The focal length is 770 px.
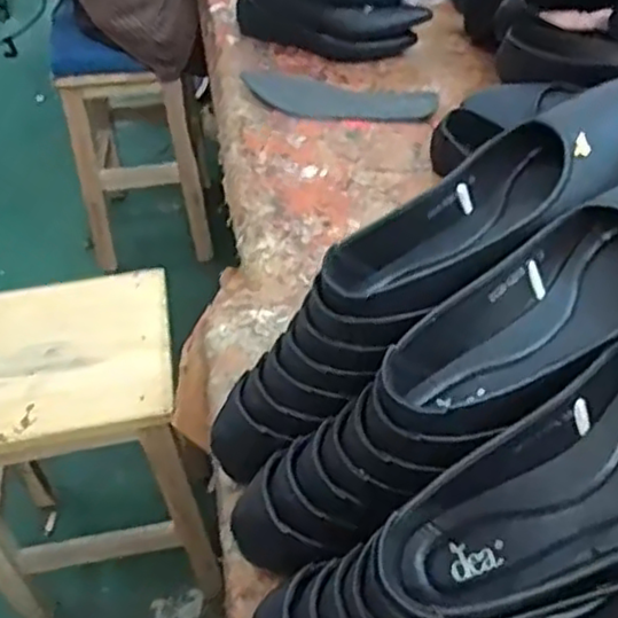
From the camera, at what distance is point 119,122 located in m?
1.952

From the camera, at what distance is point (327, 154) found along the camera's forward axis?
0.902 metres

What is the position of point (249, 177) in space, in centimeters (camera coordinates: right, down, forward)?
(-6.7, -14.9, 86.7)

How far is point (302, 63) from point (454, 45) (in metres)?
0.215

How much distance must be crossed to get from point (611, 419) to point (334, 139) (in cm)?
60.2

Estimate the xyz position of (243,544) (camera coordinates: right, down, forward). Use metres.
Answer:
(-0.044, 0.157, 0.521)

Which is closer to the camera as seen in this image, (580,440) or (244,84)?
(580,440)

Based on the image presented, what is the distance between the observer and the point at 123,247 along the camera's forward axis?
1.825 metres

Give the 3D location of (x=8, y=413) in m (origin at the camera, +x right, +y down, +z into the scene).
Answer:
(-0.350, 0.121, 0.905)

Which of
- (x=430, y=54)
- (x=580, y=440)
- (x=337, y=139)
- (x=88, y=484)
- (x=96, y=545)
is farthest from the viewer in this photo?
(x=88, y=484)

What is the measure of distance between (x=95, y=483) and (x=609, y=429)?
1.163 m

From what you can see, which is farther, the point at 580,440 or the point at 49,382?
the point at 49,382

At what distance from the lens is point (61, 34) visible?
1.612 metres

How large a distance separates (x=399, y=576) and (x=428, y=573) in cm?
1.6

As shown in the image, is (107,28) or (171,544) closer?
(171,544)

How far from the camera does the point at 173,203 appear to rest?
198.5cm

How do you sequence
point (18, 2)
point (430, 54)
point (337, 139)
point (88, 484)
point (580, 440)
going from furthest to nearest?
point (18, 2) > point (88, 484) > point (430, 54) > point (337, 139) > point (580, 440)

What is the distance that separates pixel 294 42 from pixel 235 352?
61.7 cm

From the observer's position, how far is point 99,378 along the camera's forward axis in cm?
93.9

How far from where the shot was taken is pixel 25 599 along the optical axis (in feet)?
3.860

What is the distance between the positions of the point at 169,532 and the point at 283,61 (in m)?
0.699

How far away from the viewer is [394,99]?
0.973m

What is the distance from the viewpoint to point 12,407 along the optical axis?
0.909 metres
